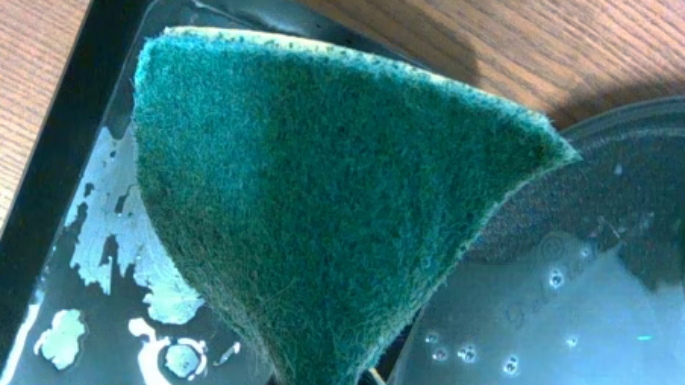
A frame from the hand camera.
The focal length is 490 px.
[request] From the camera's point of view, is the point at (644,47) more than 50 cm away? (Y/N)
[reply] N
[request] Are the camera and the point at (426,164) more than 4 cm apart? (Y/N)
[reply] Y
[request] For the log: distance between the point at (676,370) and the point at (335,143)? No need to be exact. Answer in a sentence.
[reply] I get 33 cm.
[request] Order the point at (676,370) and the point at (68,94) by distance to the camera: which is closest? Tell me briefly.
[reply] the point at (68,94)
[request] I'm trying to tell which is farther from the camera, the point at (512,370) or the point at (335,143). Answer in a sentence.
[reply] The point at (512,370) is the more distant one.
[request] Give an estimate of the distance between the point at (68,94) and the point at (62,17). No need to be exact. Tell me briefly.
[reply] Approximately 6 cm.
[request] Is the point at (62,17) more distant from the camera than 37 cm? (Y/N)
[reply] N
